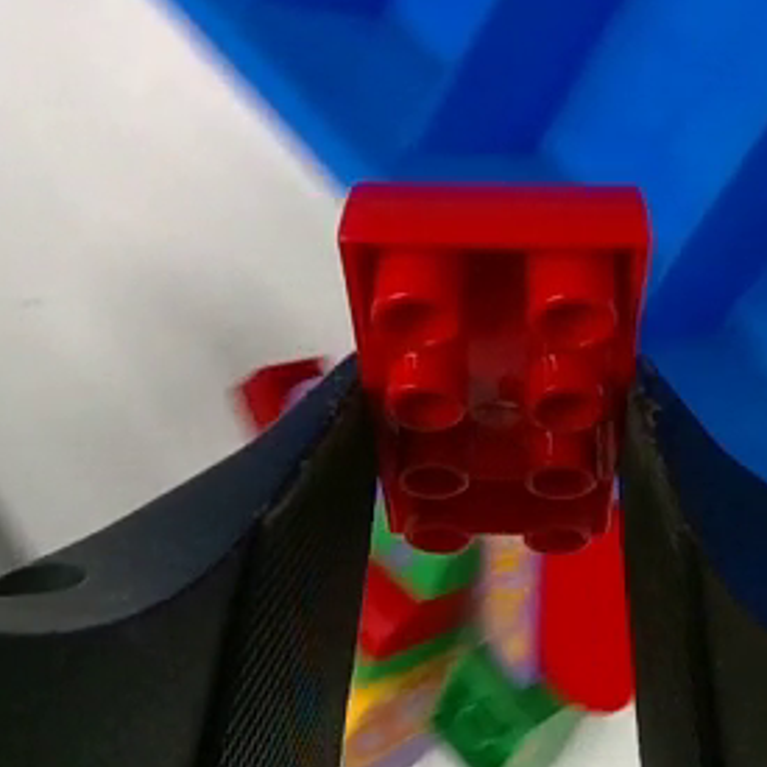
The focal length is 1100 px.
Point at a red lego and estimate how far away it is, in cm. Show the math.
Location: (495, 297)
Edge pixels: (362, 367), (632, 370)
Size in the image = sqrt((632 - 362)^2 + (370 - 367)^2) = 270 px
Actual size ≈ 3.2 cm
Distance = focal length * actual size / size in the image = 1100 * 3.2 / 270 = 13.0 cm
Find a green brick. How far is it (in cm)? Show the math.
Location: (506, 729)
Edge pixels: (447, 683), (547, 763)
Size in the image = sqrt((547 - 447)^2 + (763 - 683)^2) = 128 px
Actual size ≈ 4.2 cm
Distance = focal length * actual size / size in the image = 1100 * 4.2 / 128 = 36.1 cm
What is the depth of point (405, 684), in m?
0.34
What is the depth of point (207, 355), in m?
0.47
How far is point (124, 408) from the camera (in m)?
0.51
